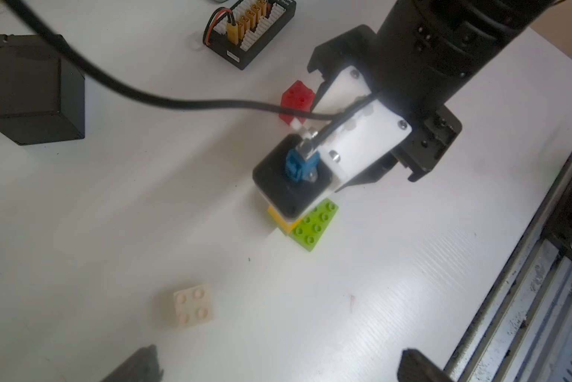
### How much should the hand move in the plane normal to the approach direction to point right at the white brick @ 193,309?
Left 75 millimeters; down 79 millimeters.

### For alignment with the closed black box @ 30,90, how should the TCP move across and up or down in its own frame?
Left 252 millimeters; up 82 millimeters.

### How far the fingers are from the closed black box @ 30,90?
344 millimeters.

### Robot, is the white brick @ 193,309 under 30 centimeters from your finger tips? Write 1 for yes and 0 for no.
1

